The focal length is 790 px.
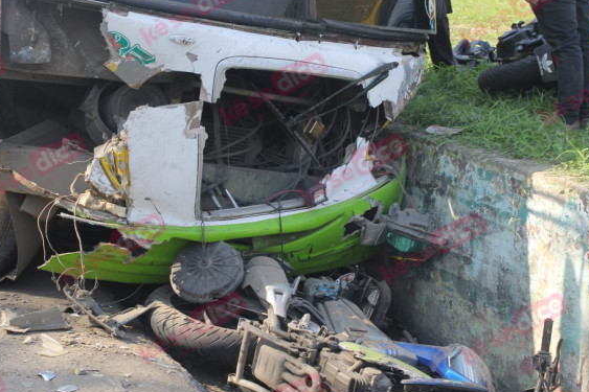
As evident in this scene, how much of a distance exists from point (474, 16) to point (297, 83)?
6677mm

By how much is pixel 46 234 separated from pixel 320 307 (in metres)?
1.56

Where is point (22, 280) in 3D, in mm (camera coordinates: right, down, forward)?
(-1638, 511, 4700)

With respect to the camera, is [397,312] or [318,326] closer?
[318,326]

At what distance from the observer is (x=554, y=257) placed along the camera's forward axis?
166 inches

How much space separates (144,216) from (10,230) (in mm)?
811

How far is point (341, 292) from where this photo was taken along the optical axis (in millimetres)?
4768

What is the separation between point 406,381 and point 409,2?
2380mm

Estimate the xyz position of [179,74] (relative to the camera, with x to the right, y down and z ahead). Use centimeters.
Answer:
(-62, -66, 425)

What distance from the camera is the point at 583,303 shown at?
4036 millimetres

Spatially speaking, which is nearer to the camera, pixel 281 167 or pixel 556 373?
pixel 556 373

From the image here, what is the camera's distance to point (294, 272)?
470cm

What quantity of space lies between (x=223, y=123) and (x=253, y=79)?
1.13 ft

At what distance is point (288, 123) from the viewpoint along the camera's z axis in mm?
4795

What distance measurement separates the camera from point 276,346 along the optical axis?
393 cm

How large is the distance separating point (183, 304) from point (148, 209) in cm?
70

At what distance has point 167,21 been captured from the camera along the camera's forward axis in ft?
13.2

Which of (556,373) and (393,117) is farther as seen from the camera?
(393,117)

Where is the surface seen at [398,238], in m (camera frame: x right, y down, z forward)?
(0.62, 0.26, 4.80)

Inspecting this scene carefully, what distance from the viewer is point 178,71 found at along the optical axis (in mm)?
4094

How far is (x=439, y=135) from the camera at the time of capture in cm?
529
